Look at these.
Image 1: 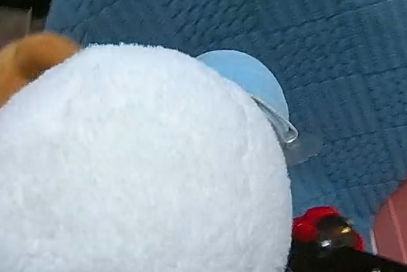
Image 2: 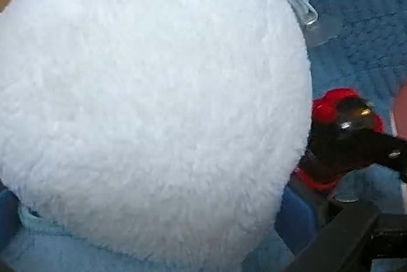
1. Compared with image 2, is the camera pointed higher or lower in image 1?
higher
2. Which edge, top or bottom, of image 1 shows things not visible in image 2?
top
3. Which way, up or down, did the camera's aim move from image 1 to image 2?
down
